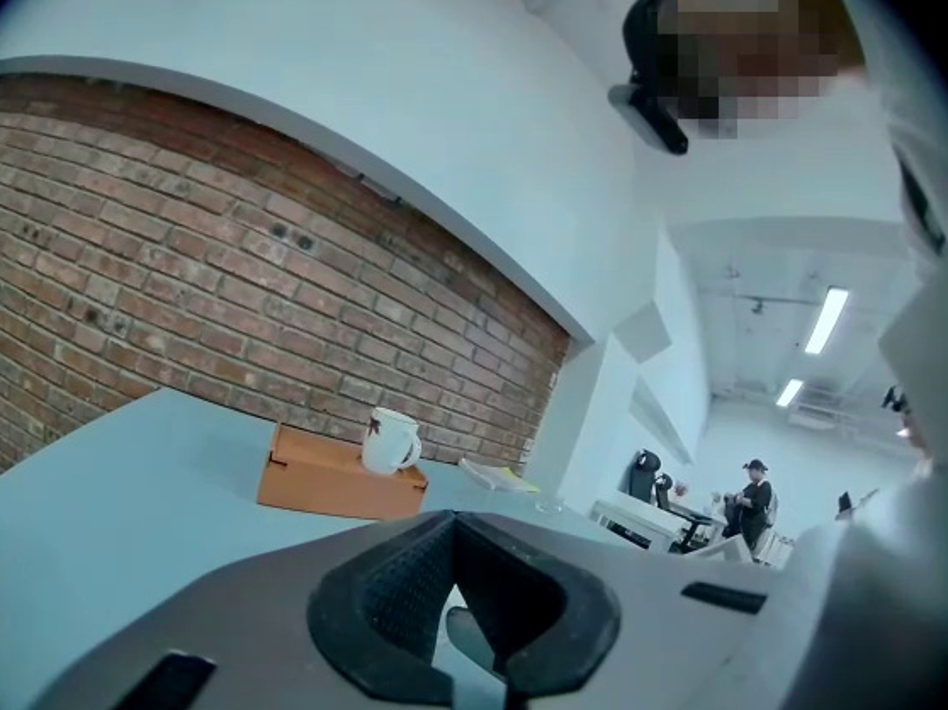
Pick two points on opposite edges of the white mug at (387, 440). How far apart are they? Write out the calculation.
Real size ~ 8.3 cm
Opposite edges: (364, 440), (420, 440)
Size in pixels = 420 - 364 = 56 px
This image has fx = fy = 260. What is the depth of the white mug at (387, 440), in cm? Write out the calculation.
Depth = focal length * real size / size in pixels = 260 * 8.3 / 56 = 38.5 cm
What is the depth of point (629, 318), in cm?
88.9
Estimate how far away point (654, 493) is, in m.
2.01
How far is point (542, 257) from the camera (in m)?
0.74
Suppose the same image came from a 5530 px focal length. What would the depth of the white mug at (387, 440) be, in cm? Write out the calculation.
Depth = focal length * real size / size in pixels = 5530 * 8.3 / 56 = 819.6 cm
